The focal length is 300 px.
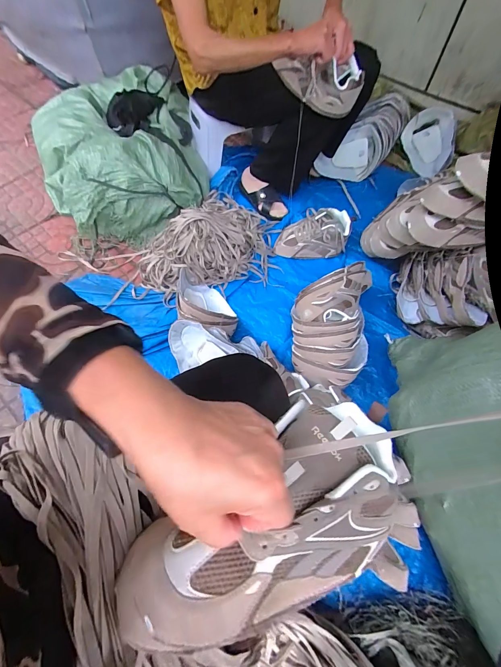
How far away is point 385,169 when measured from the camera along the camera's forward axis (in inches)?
46.25

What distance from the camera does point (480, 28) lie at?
964 mm

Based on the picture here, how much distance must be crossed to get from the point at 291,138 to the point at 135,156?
46.9 centimetres

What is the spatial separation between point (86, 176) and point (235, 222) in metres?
0.443

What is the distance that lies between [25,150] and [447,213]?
1594mm

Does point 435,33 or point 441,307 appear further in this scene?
point 435,33

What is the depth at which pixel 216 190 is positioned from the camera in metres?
1.060

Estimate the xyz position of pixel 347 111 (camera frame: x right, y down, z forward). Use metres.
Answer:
(0.258, -0.591, 0.803)

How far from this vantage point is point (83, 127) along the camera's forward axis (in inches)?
35.94

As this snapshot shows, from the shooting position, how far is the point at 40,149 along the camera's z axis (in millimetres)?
941

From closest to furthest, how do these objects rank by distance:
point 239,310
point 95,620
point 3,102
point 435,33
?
1. point 95,620
2. point 239,310
3. point 435,33
4. point 3,102

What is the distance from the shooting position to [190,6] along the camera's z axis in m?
0.667

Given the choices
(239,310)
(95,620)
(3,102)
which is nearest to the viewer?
(95,620)

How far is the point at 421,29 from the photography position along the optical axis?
1041 millimetres

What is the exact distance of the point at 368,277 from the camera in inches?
31.90

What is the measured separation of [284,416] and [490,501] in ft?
1.286

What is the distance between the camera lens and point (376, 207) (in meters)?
1.110

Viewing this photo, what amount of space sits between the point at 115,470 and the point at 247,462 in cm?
17.6

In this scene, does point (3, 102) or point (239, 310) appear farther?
point (3, 102)

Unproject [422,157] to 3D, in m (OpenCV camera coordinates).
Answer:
(0.652, -0.665, 1.146)

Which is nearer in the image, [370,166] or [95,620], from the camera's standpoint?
[95,620]

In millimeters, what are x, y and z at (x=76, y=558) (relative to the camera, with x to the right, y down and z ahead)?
(-143, 185, 248)

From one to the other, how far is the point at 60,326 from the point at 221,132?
1058 mm
